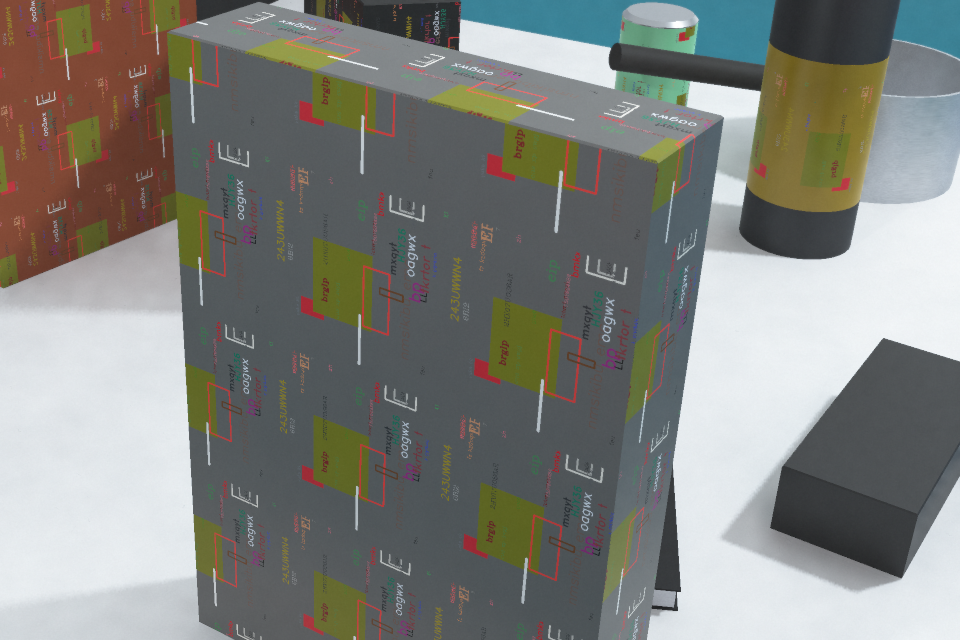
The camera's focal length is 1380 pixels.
| closest between the box seen at (427, 333) and the spot at pixel (743, 146) | the box seen at (427, 333) |
| distance between the spot at pixel (62, 357) and the box seen at (427, 333) | 17.1 inches |
| the spot at pixel (476, 210) depth (from camera) | 19.0 inches |
| d(the spot at pixel (39, 579), the spot at pixel (13, 141)) | 13.7 inches |
| the spot at pixel (13, 141) z distance from camera | 36.1 inches |
| viewer distance to the spot at pixel (199, 476) | 24.5 inches |
| distance from camera to the spot at pixel (39, 579) | 27.1 inches |
| the spot at pixel (62, 357) camera range | 34.4 inches |
